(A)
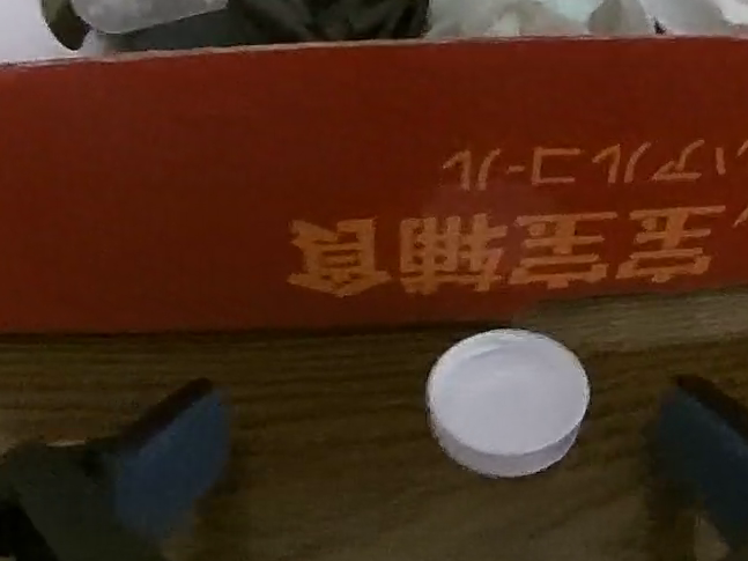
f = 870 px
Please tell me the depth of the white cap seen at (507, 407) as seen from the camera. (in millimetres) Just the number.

160

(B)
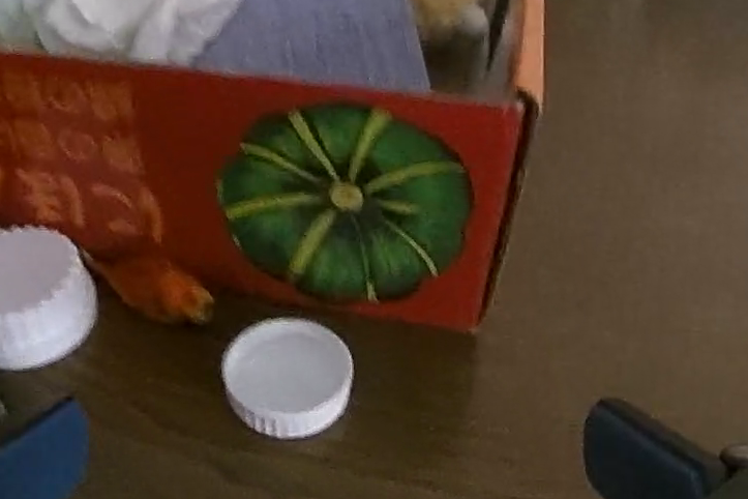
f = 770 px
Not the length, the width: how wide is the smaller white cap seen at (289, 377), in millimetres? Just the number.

31

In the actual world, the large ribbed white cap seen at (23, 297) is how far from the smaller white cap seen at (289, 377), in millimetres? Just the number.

71

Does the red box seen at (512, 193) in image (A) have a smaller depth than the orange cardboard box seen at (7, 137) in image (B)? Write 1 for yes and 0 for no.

1

